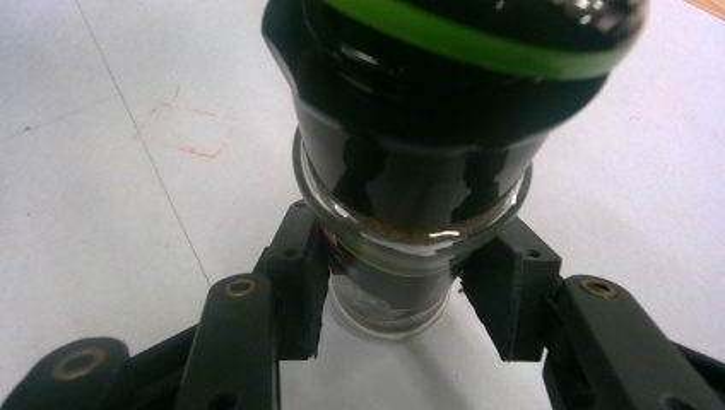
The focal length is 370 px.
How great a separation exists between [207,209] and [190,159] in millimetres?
28

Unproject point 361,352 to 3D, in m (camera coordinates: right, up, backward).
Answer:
(0.000, -0.049, -0.121)

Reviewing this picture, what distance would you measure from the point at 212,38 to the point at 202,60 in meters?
0.018

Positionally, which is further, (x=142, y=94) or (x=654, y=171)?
(x=142, y=94)

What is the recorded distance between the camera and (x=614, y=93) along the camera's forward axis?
0.588 ft

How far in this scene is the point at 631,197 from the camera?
0.491 feet

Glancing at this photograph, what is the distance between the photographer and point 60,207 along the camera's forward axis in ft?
0.493

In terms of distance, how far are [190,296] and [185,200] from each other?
0.041m

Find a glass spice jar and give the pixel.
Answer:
(411, 128)

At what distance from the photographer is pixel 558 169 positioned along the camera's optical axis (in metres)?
0.157

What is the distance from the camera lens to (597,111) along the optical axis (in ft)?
0.568

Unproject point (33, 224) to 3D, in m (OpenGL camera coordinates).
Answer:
(-0.130, -0.008, -0.146)

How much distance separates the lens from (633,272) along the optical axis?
0.439 ft

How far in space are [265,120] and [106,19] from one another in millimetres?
129

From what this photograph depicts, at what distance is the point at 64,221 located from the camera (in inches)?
5.80

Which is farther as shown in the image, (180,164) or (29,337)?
(180,164)

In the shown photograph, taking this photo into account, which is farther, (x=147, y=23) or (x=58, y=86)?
(x=147, y=23)

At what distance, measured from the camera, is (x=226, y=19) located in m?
0.212
